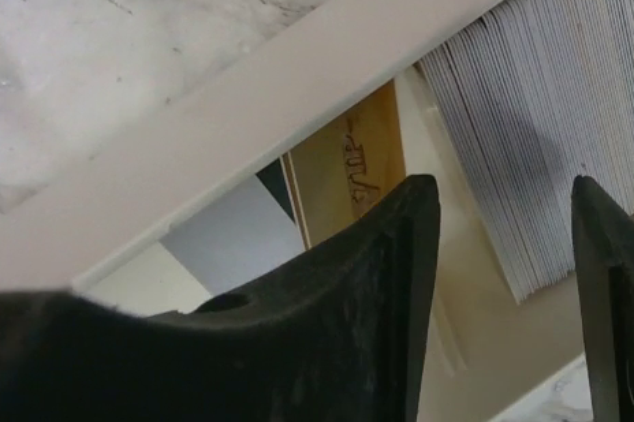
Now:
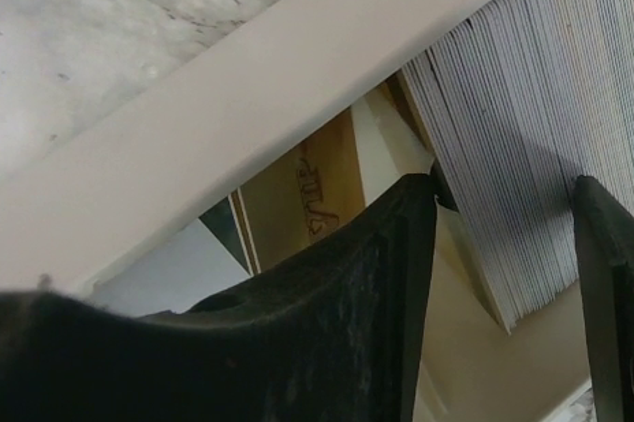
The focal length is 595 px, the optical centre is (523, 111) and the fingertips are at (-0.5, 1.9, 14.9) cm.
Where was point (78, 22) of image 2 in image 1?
[190, 5]
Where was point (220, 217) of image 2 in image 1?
[276, 181]
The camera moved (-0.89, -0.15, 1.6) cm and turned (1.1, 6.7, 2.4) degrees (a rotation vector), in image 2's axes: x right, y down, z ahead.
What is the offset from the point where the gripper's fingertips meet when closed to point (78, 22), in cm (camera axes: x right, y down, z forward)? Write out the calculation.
In image 1: (190, 5)
Lens distortion: small, but the shift is too small to rely on once the turn is undone
Estimated depth ≈ 13.6 cm
Right of the camera = (x − centre x) × depth ÷ focal length = (78 − 523) × 13.6 ÷ 595 = -10.2 cm
Down from the camera = (y − centre y) × depth ÷ focal length = (22 − 111) × 13.6 ÷ 595 = -2.0 cm
From the fingertips = (right, down, depth) − fingertips = (-10.2, -2.0, 13.6) − (-0.5, 1.9, 14.9) = (-9.7, -3.9, -1.3) cm
Between the fingers? no
